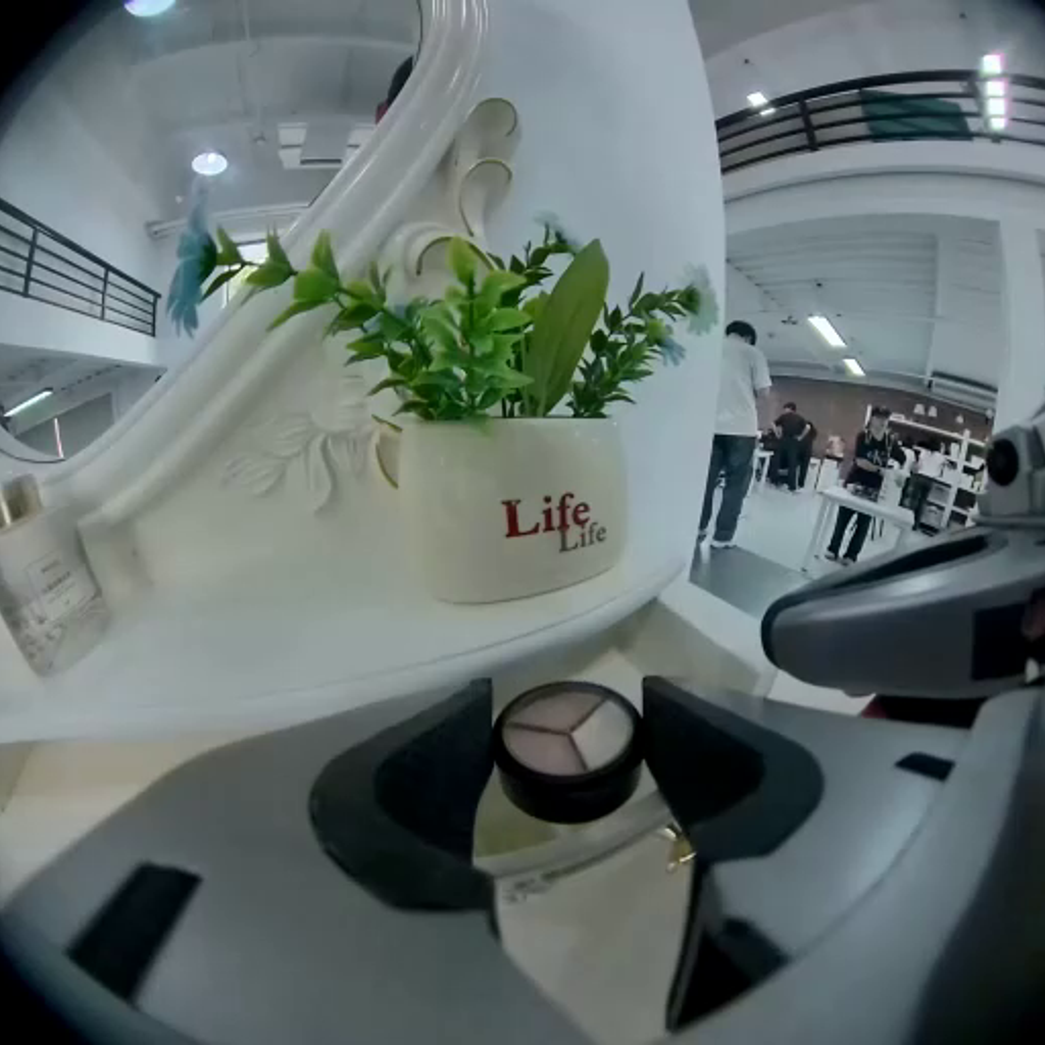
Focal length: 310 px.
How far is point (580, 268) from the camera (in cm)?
11.7
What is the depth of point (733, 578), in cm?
205.2
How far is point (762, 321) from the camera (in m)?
3.37
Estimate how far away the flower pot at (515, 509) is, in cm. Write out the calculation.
Actual span ~ 7.4 cm
Opposite edges: (513, 419), (513, 596)
Span in the image = 596 - 419 = 177 px
Distance from the camera = focal length * actual span / span in the image = 310 * 7.4 / 177 = 13.0 cm
